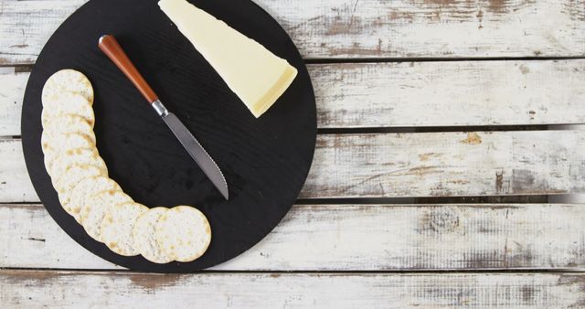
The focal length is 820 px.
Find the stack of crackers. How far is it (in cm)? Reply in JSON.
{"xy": [103, 190], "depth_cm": 86.2}
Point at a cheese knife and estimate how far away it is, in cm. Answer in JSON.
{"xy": [164, 113], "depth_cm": 86.3}
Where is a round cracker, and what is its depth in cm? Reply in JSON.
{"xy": [85, 194], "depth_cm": 86.0}
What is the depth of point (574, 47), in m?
0.899
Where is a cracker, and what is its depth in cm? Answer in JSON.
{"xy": [74, 161], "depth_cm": 86.5}
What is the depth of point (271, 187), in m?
0.873
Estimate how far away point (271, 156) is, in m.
0.874
